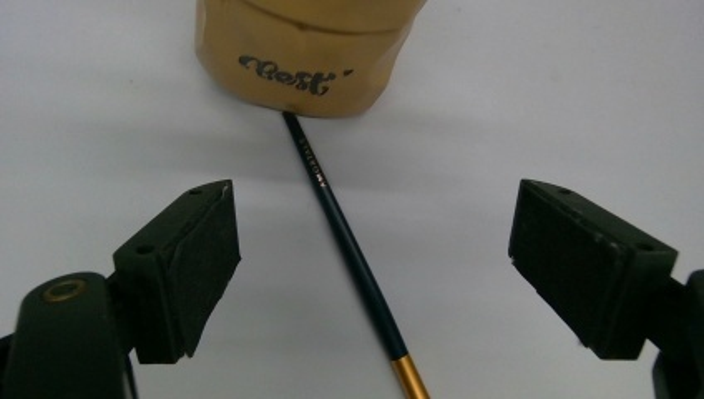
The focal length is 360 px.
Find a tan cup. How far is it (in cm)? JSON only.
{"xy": [299, 54], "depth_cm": 11.3}
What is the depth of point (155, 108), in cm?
14.3
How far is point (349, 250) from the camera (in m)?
0.14
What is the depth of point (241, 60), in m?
0.12
